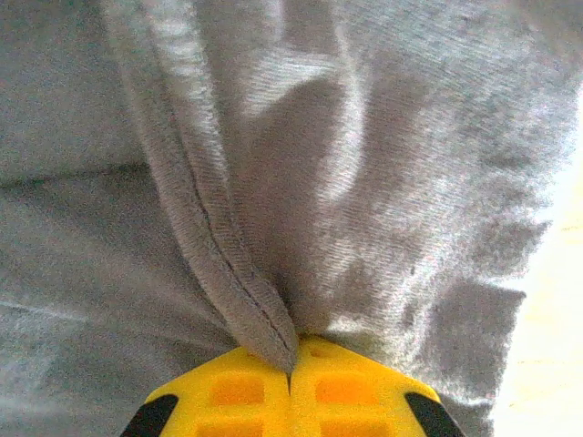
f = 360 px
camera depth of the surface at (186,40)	0.062 meters
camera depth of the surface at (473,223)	0.082 meters
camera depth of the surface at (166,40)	0.062 meters
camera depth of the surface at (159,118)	0.064 meters
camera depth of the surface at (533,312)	0.104 meters
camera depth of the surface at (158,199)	0.078 meters
